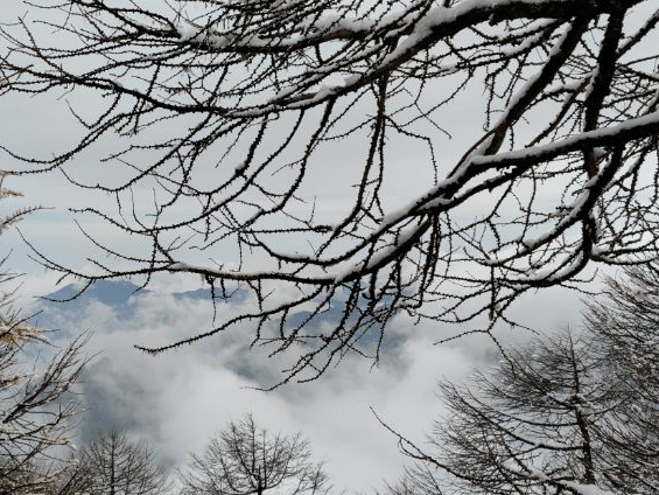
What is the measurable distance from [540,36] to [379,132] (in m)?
1.22

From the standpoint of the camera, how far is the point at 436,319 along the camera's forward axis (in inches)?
98.8

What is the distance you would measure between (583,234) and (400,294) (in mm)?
988

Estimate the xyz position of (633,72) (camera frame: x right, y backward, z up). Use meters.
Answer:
(1.73, -3.30, 1.06)

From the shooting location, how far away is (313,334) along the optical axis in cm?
243

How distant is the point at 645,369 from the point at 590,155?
543 centimetres

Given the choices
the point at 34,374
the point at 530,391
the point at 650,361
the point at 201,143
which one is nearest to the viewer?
the point at 201,143

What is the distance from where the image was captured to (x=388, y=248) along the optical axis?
2.22 meters

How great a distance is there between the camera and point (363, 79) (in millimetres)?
1861

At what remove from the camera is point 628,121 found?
219 centimetres

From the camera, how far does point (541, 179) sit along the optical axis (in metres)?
3.34

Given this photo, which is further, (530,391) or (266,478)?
(266,478)

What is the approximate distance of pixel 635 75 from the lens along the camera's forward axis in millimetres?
3401

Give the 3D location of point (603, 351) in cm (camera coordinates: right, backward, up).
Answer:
(482, -1070, -182)

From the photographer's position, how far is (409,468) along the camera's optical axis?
1308 centimetres

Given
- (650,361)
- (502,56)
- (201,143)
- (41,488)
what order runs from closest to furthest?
(201,143), (502,56), (41,488), (650,361)

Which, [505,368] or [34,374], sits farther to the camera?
[505,368]

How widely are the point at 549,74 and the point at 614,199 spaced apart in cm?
129

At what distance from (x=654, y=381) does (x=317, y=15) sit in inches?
219

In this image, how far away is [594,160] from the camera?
2.65 metres

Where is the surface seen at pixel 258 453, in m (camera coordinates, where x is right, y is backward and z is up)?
(-2.10, -13.79, -5.46)

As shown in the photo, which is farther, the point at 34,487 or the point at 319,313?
the point at 34,487

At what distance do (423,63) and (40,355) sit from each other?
14.6 feet
